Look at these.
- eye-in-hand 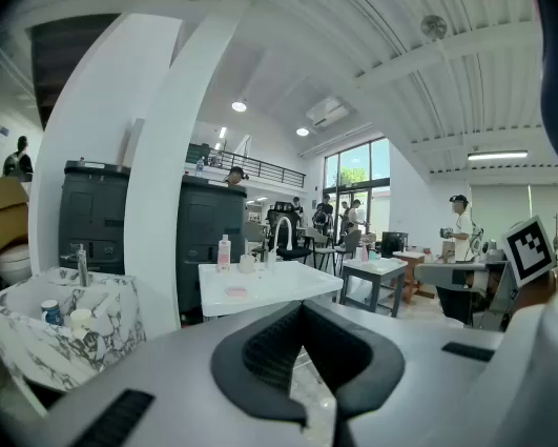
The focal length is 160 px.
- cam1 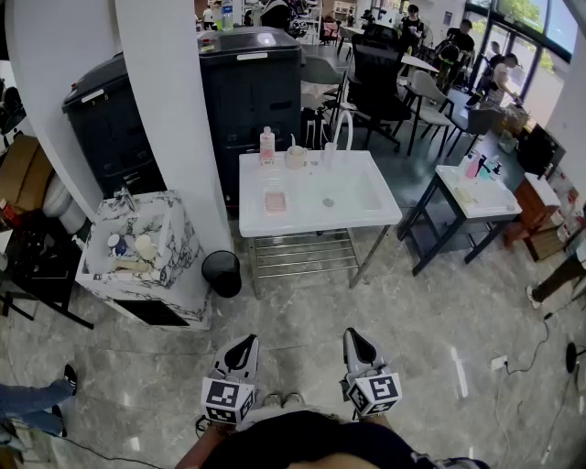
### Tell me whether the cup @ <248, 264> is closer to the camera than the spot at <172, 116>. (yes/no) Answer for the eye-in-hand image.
no

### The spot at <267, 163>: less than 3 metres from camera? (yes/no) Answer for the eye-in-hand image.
no

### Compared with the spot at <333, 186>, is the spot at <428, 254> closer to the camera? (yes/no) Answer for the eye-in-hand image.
yes

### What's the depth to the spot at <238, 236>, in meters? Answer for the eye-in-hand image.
I'd say 1.14 metres.

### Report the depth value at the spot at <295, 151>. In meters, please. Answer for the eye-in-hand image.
The depth is 6.94 metres.

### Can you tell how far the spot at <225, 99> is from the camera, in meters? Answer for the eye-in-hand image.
Around 4.93 metres.

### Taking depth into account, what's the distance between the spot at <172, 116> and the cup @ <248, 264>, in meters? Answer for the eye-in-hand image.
Approximately 0.87 metres.

